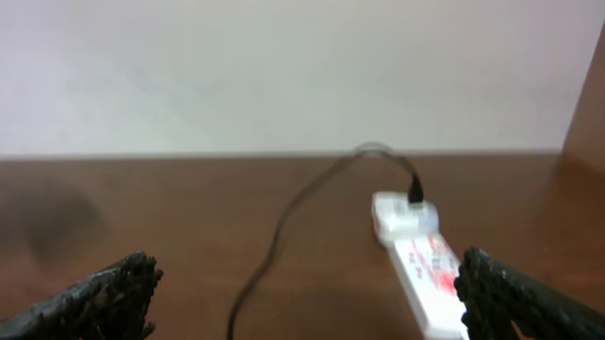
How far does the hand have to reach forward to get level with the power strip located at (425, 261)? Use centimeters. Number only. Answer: 18.2
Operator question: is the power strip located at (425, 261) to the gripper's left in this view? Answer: No
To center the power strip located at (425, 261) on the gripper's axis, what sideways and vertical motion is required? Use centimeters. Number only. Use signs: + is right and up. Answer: [13.2, -15.2]
